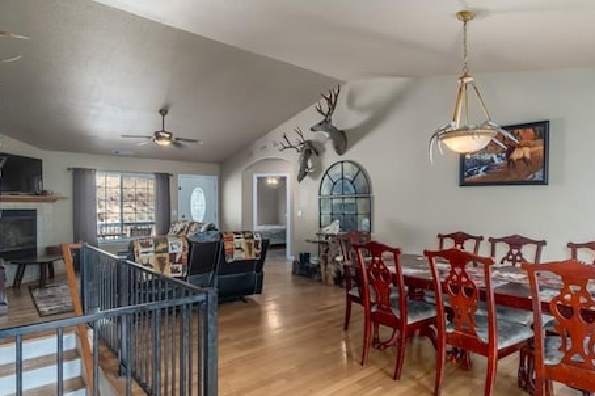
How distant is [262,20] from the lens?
352 cm

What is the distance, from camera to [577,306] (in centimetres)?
193

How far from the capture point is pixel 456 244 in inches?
160

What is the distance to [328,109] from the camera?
686 cm

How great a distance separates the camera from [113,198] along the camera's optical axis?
8.79 meters

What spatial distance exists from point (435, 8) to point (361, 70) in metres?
2.44

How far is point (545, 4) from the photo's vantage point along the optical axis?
2553 millimetres

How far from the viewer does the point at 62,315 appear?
14.6 ft

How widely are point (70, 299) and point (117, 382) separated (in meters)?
2.49

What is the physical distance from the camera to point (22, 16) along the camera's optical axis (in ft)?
13.9

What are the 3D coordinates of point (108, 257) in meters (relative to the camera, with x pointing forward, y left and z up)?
(3.25, 1.50, -0.48)

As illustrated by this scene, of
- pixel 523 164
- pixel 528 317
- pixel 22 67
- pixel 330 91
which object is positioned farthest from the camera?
pixel 330 91

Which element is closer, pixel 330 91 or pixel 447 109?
pixel 447 109

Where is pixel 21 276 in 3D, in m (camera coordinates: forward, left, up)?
(6.15, 4.07, -1.17)

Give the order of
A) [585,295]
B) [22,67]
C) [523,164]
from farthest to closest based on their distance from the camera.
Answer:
[22,67] → [523,164] → [585,295]

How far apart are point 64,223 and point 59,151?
1.39 m

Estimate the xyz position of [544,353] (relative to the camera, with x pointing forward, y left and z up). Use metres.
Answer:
(2.15, -1.45, -0.91)

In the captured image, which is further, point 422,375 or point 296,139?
point 296,139

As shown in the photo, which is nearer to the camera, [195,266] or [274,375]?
[274,375]

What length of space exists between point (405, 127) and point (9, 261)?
6.09m

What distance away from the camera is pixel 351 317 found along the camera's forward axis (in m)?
4.43

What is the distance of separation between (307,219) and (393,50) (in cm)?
410

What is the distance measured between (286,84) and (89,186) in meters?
4.54
